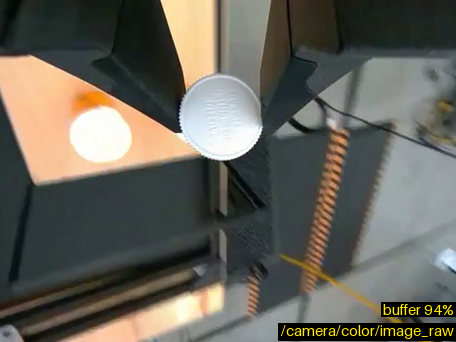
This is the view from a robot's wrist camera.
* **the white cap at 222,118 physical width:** 1.0 inches.
